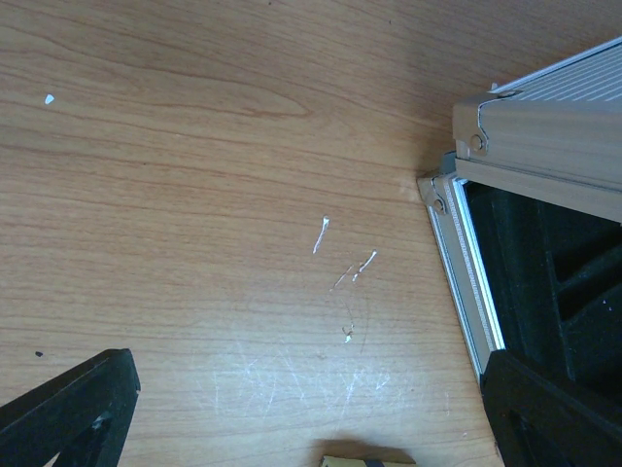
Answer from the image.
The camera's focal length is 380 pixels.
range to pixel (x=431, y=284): 21 cm
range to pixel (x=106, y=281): 17 cm
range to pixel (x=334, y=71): 18 cm
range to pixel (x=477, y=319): 20 cm
